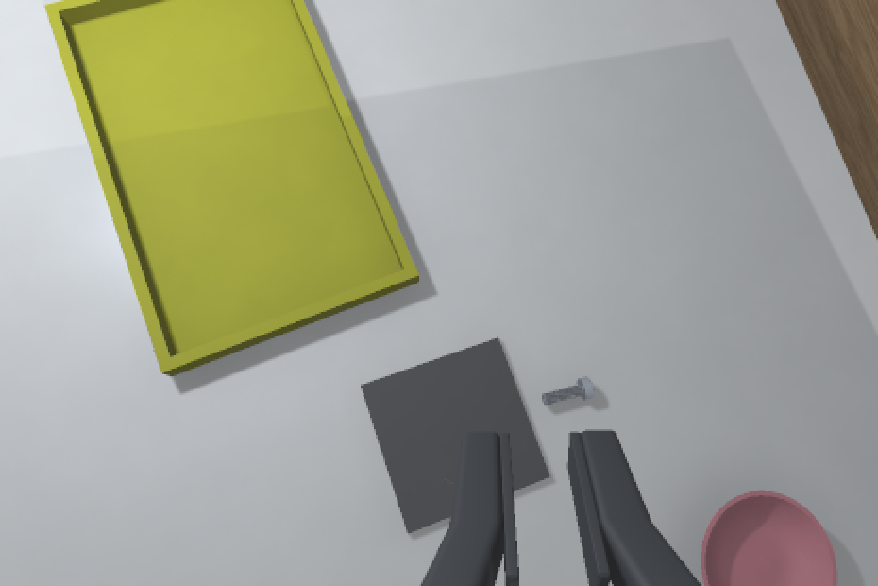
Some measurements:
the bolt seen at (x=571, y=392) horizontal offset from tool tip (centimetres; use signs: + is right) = 4.8
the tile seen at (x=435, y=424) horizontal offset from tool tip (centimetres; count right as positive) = -4.3
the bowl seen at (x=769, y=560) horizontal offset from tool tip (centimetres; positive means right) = 17.9
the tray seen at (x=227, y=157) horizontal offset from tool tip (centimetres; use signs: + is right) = -19.3
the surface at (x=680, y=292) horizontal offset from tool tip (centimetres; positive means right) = 13.6
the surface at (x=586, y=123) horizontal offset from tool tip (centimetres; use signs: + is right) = 7.2
